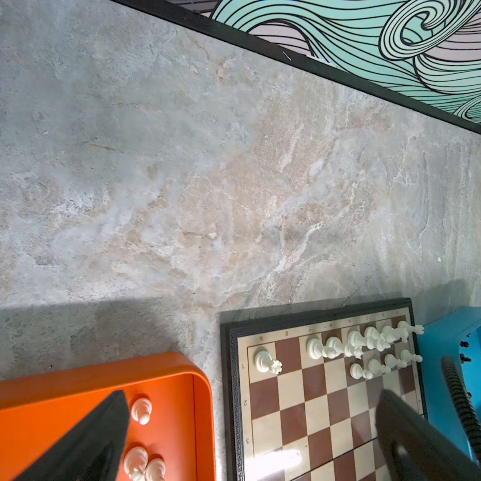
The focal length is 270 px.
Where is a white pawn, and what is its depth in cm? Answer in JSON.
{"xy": [266, 364], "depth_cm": 25.0}
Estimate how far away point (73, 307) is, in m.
0.214
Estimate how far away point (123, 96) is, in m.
0.253
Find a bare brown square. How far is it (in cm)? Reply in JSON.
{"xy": [263, 389], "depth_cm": 26.3}
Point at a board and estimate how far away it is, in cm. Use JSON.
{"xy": [304, 436], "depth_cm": 27.7}
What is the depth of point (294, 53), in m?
0.385
